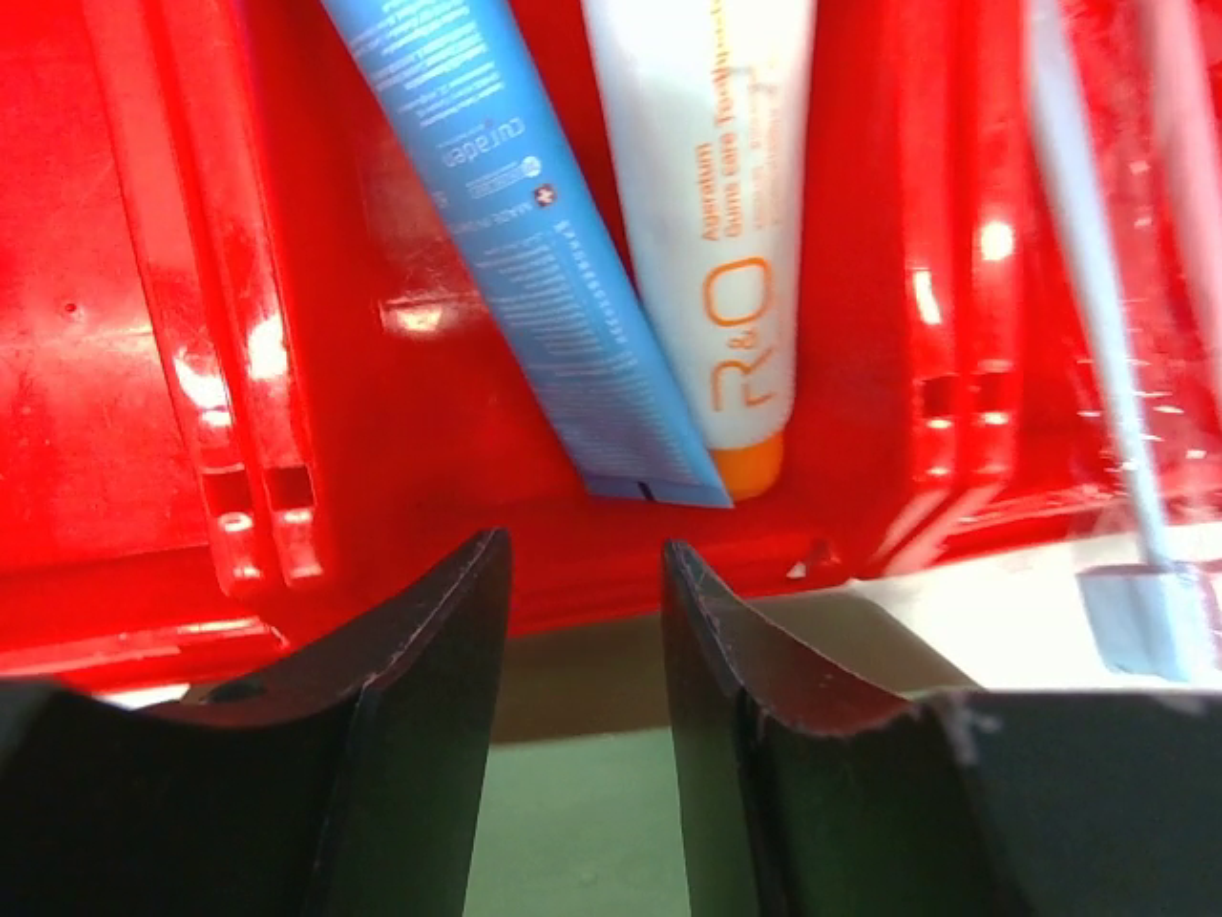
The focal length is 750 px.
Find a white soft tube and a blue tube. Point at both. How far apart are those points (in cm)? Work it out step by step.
White soft tube: at (701, 77), depth ≈ 12.4 cm
Blue tube: at (447, 65), depth ≈ 12.4 cm
Offset in the image plane ≈ 4.2 cm
Depth offset = 12.4 - 12.4 = 0.0 cm
Distance = sqrt(offset in the image plane^2 + depth offset^2) = sqrt(4.2^2 + 0.0^2) = 4.2 cm
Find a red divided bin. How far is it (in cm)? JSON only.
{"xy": [270, 405], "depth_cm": 11.6}
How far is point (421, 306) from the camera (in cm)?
18.4
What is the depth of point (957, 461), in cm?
13.5
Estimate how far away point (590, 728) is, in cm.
16.3
